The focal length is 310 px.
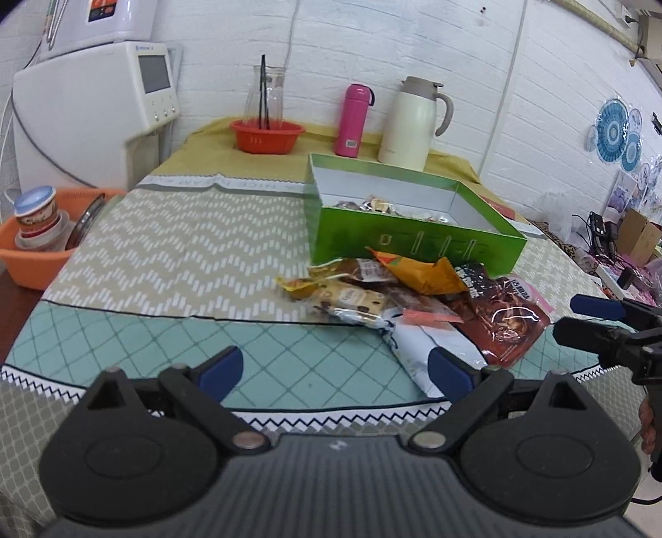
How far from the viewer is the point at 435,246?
1.114ft

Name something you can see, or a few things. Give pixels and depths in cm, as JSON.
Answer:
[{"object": "bench", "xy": [173, 248], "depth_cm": 30.5}]

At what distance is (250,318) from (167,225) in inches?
7.69

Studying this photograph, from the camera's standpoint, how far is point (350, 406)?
0.667 ft

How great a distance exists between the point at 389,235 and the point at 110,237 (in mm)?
333

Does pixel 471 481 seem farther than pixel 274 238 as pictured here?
No

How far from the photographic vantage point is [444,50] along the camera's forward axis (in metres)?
0.679

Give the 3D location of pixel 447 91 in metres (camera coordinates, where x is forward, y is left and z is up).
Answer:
(0.758, -0.314, 0.542)

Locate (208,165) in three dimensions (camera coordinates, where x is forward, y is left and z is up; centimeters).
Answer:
(53.4, 25.7, 21.2)

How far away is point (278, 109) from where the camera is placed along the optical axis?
0.643 meters

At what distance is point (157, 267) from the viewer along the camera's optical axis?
27.5cm

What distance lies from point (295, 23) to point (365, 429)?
0.866 meters

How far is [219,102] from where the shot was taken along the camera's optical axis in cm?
68.9

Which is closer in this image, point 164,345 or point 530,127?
point 164,345

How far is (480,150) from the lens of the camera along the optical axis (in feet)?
2.902

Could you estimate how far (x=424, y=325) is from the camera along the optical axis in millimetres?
247

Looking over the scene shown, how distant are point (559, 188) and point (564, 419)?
1328 millimetres

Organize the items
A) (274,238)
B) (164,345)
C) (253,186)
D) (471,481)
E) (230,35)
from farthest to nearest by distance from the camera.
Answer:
(230,35) → (253,186) → (274,238) → (164,345) → (471,481)
